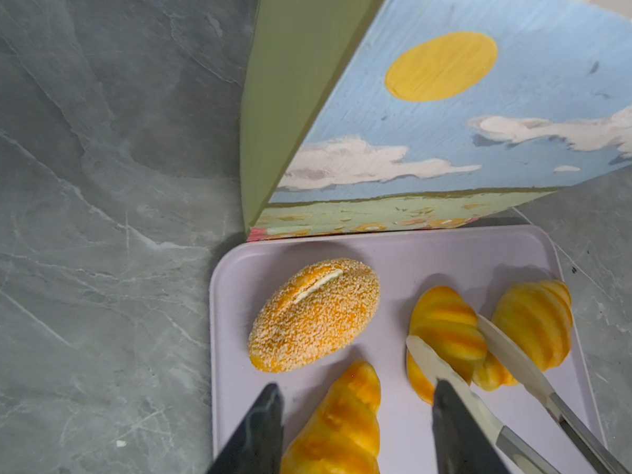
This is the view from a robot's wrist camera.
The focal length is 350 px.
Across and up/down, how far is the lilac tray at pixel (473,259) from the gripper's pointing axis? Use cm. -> 12.6 right; 13.7 down
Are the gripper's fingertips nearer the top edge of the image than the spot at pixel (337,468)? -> yes
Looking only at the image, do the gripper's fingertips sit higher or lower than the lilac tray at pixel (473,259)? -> lower
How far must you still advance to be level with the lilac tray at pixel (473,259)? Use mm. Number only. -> 253
